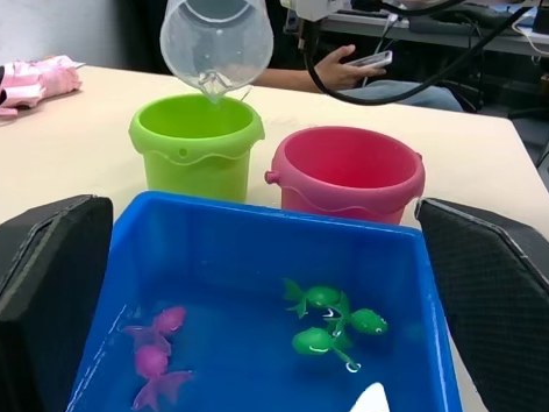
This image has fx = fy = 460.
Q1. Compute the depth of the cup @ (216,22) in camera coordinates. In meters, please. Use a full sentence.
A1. The depth of the cup @ (216,22) is 0.358 m.

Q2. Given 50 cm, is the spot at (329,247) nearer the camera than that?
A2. Yes

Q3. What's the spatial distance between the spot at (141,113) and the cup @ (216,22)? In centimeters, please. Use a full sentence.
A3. The estimated distance from the cup @ (216,22) to the spot at (141,113) is 9.7 cm.

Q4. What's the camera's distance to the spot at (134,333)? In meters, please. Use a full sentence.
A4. In this image, the depth of the spot at (134,333) is roughly 0.278 m.

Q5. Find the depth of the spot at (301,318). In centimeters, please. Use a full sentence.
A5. The camera sees the spot at (301,318) at a depth of 30.0 cm.

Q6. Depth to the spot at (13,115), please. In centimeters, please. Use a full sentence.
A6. The camera is separated from the spot at (13,115) by 59.5 cm.

